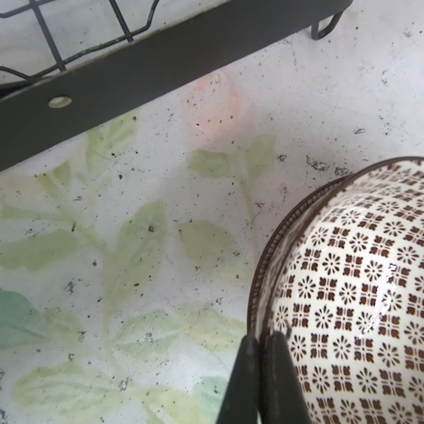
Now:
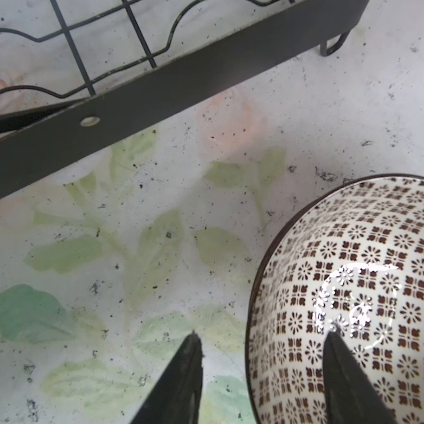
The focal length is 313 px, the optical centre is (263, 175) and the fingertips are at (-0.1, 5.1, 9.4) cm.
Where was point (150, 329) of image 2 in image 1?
[132, 329]
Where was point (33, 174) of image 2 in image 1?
out of view
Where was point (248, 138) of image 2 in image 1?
[235, 125]
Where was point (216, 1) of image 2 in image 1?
out of view
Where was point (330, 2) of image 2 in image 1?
out of view
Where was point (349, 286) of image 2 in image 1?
[335, 275]
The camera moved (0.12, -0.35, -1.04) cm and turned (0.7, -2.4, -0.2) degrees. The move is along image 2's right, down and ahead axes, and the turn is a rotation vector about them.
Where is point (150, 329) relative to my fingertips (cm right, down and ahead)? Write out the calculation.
Same point in image 1: (132, 329)
Lens distortion: small
With the camera's turn undone = (132, 329) rotated by (-0.7, 2.4, 0.2) degrees = (146, 331)
Disparity in x = 146 − 150 = -4 px, too small to triangulate
Depth ≈ 18.7 cm
Right of the camera ≈ -6.7 cm
Down from the camera ≈ 8.6 cm
From the fingertips = (right, down, depth) − fingertips = (-6.7, 8.6, 18.7) − (-0.1, 5.1, 9.4) = (-6.6, 3.5, 9.3) cm
If I closed now, would that point be between the fingertips? no
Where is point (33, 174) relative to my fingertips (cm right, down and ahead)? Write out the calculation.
Same point in image 1: out of view, so can't triangulate
Depth ≈ 16.8 cm
Right of the camera = (x − centre x) × depth / focal length = (33 − 263) × 16.8 / 313 = -12.3 cm
Down from the camera = (y − centre y) × depth / focal length = (174 − 175) × 16.8 / 313 = -0.1 cm
From the fingertips = (right, down, depth) − fingertips = (-12.3, -0.1, 16.8) − (-0.1, 5.1, 9.4) = (-12.2, -5.2, 7.4) cm
If I closed now, would that point be between the fingertips? no
